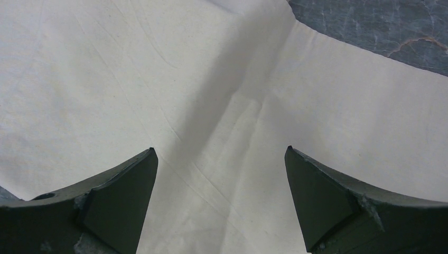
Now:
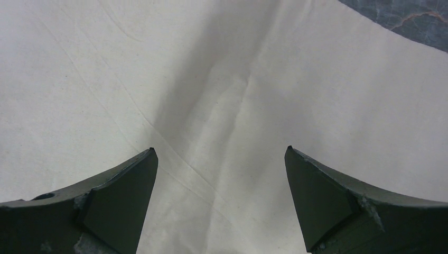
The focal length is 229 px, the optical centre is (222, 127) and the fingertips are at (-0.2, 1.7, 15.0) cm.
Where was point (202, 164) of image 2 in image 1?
[219, 178]
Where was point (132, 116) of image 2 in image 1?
[165, 133]
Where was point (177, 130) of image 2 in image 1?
[199, 147]
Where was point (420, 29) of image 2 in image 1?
[417, 53]
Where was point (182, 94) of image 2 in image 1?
[204, 116]
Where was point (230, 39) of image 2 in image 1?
[245, 69]
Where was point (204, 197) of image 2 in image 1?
[220, 210]
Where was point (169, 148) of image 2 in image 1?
[191, 162]
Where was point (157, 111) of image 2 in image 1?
[186, 129]
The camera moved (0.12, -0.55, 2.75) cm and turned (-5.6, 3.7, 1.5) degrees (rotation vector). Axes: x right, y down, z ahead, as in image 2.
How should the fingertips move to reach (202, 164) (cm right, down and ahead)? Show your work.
In image 1: (219, 178)
Lens distortion: small
With the camera's turn undone = (219, 178) rotated by (5.6, -3.7, -1.5) degrees = (205, 155)
Parallax in y = 155 - 164 = -9 px, too small to triangulate
Depth by eye: about 24.4 cm
Right of the camera = (x - centre x) * depth / focal length = (202 - 222) * 24.4 / 229 = -2.1 cm
Down from the camera = (y - centre y) * depth / focal length = (164 - 127) * 24.4 / 229 = 3.9 cm
From the fingertips = (right, down, depth) - fingertips = (-2.1, 3.9, 24.4) - (-0.2, 1.7, 15.0) = (-1.9, 2.2, 9.4) cm
Would closing now pinch that exact spot? no
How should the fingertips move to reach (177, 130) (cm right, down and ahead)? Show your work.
In image 1: (199, 147)
Lens distortion: small
With the camera's turn undone = (199, 147) rotated by (5.6, -3.7, -1.5) degrees = (184, 125)
Parallax in x = 184 - 177 = 7 px, too small to triangulate
Depth by eye: about 24.0 cm
Right of the camera = (x - centre x) * depth / focal length = (177 - 222) * 24.0 / 229 = -4.7 cm
Down from the camera = (y - centre y) * depth / focal length = (130 - 127) * 24.0 / 229 = 0.3 cm
From the fingertips = (right, down, depth) - fingertips = (-4.7, 0.3, 24.0) - (-0.2, 1.7, 15.0) = (-4.5, -1.4, 9.0) cm
Would closing now pinch that exact spot? no
